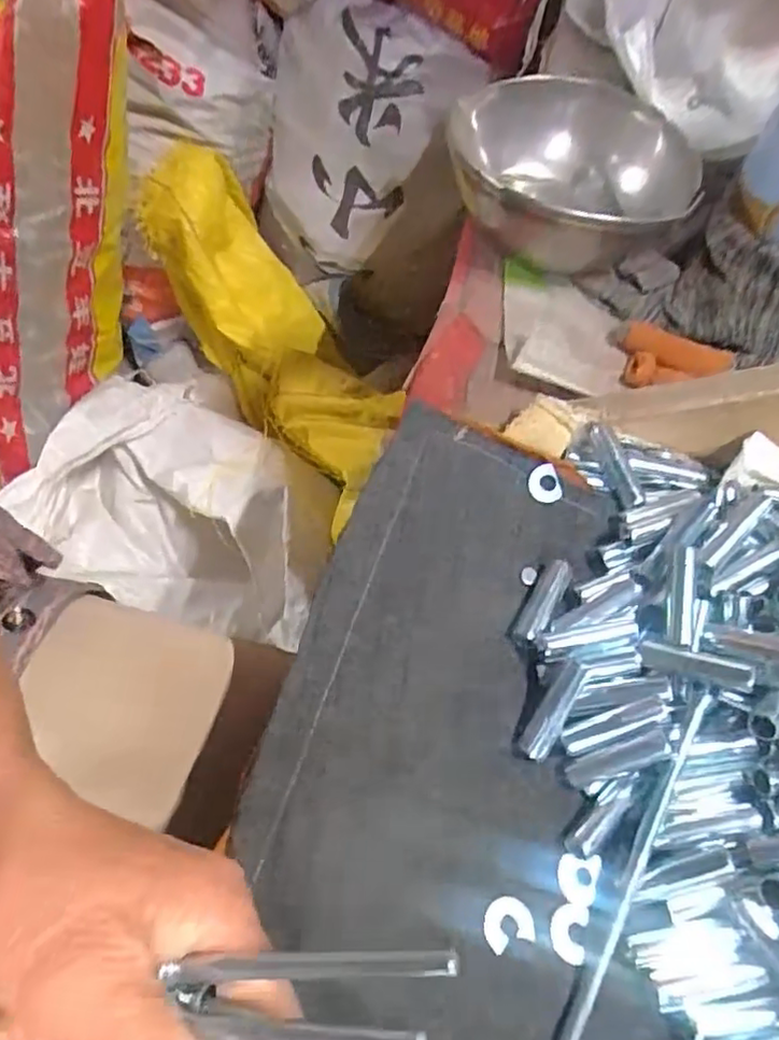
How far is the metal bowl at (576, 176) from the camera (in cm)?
43.2
